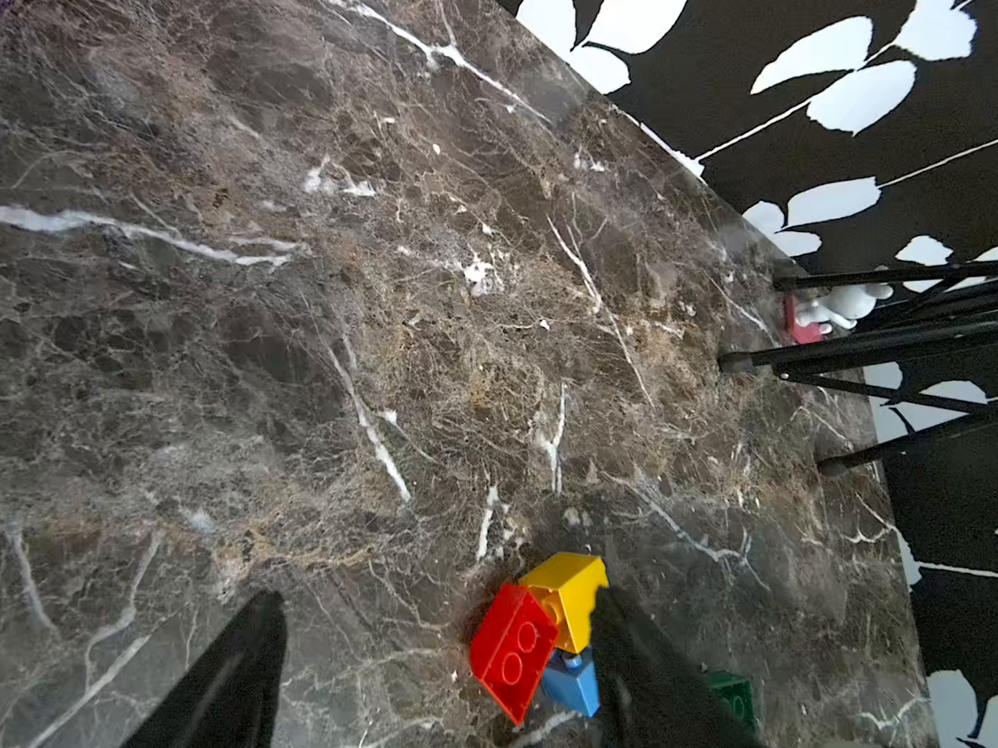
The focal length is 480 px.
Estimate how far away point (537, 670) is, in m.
0.244
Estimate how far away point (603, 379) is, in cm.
36.6
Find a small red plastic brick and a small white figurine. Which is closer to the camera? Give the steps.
Small red plastic brick: at (517, 633), depth ≈ 24.5 cm
Small white figurine: at (847, 305), depth ≈ 52.6 cm
Compare the depths: 24.5 < 52.6
Closer to the camera: small red plastic brick
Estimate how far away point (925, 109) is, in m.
0.467
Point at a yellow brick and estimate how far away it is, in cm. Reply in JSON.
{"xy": [565, 579], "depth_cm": 26.0}
